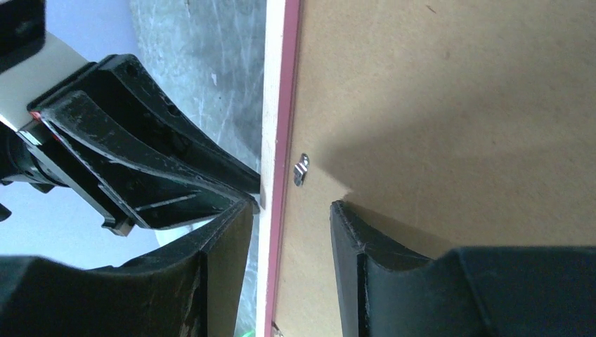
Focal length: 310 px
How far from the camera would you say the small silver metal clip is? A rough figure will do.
~173 mm
